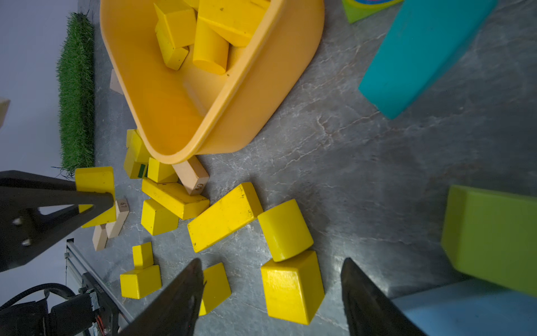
<question>Sideways move to line up with the yellow cylinder seen at (284,230), please. (in centimeters)</question>
<answer>About 0.9 cm to the right, I think.</answer>
<question>After going 5 cm forward, am I still short of the yellow cylinder seen at (284,230)?</question>
<answer>No.</answer>
